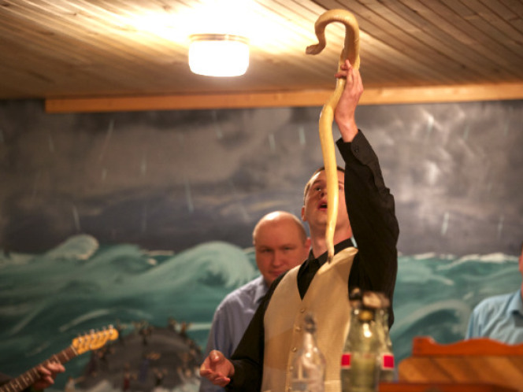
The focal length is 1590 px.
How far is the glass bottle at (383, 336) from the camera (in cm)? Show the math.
Edges: (372, 292), (391, 381)
Real span ≈ 18.9 cm
Apparent span = √((391 - 372)² + (381 - 292)²) = 91 px
Depth = focal length · real span / apparent span = 1590 · 18.9 / 91 = 330.2 cm
